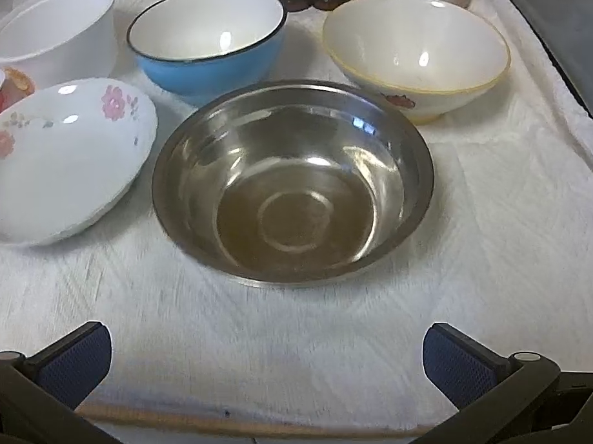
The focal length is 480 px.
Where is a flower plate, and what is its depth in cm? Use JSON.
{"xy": [55, 162], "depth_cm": 38.8}
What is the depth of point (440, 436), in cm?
6.2
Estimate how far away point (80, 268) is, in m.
0.319
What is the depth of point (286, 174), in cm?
34.8
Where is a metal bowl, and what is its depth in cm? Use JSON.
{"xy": [292, 182], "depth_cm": 34.6}
